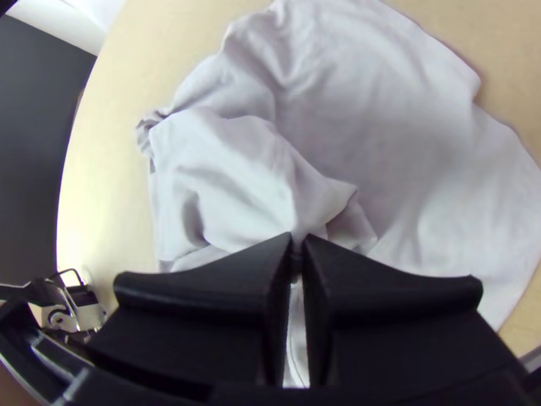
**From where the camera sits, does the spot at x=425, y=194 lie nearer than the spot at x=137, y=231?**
yes

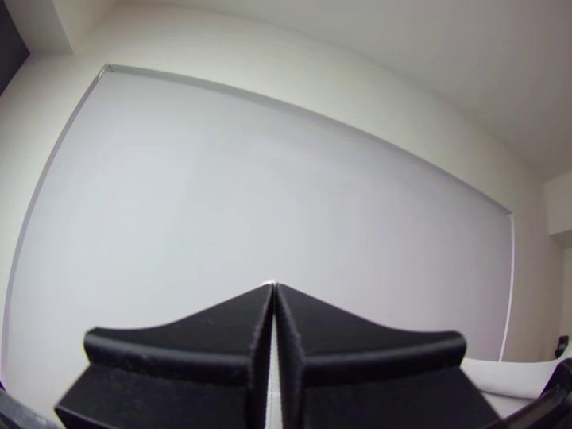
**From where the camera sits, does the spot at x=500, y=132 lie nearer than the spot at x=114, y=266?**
no

